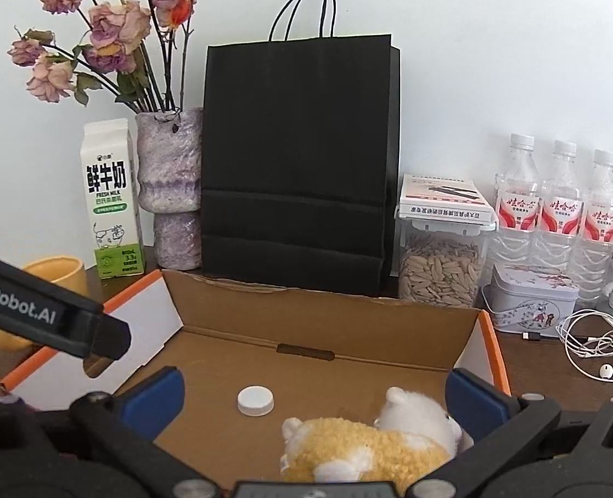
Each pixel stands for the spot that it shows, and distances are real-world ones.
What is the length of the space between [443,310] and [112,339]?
279mm

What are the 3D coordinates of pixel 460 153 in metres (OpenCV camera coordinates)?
(0.210, -0.133, 0.522)

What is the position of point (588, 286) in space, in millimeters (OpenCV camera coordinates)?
(385, 45, 460)

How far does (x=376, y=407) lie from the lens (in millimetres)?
320

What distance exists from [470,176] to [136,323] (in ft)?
1.491

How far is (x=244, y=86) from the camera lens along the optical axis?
490 mm

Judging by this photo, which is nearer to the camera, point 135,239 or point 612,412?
point 612,412

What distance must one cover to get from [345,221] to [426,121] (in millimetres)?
188

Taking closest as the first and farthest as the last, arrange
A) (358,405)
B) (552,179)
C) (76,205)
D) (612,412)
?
1. (612,412)
2. (358,405)
3. (552,179)
4. (76,205)

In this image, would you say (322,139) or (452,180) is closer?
(322,139)

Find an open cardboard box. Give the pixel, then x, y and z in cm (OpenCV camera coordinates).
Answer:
(371, 318), at (5.9, 6.3, 36.8)

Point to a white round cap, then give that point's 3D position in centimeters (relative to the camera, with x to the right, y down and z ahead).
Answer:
[256,399], at (-4.2, 12.2, 31.5)

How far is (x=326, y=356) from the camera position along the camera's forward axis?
387mm

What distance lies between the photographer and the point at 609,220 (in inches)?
16.82

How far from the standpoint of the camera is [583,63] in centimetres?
42.1

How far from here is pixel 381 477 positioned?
0.597 feet

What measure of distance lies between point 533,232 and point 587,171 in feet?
0.398

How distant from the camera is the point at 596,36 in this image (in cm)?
40.0

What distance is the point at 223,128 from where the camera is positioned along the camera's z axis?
0.512 metres
